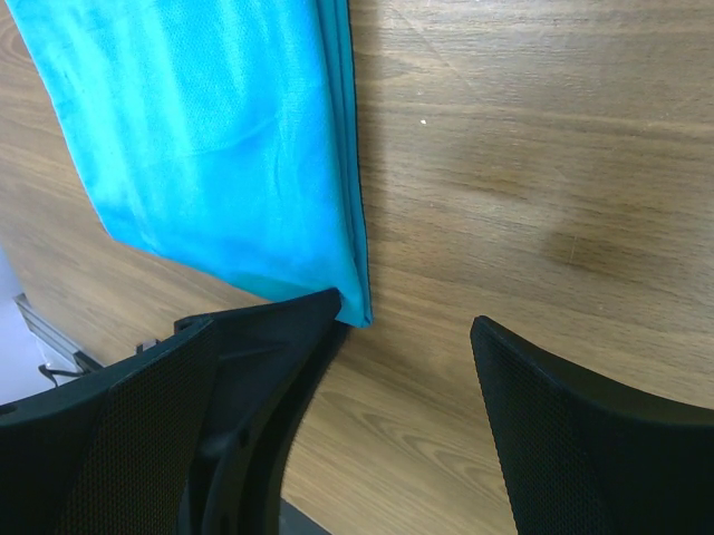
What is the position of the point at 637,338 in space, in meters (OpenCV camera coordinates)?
(0.101, 0.025, 0.159)

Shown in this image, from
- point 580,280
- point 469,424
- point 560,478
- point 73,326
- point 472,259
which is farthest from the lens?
point 73,326

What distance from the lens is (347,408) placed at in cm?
28.8

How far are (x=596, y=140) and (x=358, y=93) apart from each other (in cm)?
9.1

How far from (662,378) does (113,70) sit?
0.30 meters

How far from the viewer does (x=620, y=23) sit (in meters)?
0.12

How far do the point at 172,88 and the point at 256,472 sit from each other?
191 millimetres

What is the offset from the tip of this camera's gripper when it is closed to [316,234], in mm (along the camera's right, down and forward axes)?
(-15, -36, 58)

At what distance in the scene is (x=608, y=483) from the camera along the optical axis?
0.224ft

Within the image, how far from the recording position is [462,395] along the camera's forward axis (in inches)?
8.75

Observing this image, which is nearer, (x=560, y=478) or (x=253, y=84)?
(x=560, y=478)

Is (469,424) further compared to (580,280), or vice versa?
(469,424)

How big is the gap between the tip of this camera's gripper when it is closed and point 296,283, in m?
0.09

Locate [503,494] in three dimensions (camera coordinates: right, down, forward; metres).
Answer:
(0.079, 0.122, 0.238)

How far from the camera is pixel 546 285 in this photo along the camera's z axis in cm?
17.0

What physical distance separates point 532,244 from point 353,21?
109 millimetres

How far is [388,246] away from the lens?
0.21 m

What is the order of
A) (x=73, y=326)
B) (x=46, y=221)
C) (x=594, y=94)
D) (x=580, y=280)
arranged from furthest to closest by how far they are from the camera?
(x=73, y=326) → (x=46, y=221) → (x=580, y=280) → (x=594, y=94)

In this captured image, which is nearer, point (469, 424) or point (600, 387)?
point (600, 387)

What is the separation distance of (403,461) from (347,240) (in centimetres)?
15.9

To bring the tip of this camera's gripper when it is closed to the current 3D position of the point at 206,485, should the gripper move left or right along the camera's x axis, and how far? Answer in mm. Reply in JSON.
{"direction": "left", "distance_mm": 50}

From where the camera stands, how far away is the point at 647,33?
121 mm

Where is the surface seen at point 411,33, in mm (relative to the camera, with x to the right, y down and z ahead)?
(18, -85, 156)

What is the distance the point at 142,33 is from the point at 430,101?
15.3cm

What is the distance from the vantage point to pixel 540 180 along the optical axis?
15.4cm

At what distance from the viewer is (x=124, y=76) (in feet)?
0.78

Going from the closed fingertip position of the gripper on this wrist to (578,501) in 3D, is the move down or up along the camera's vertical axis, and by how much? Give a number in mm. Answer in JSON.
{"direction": "down", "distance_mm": 22}
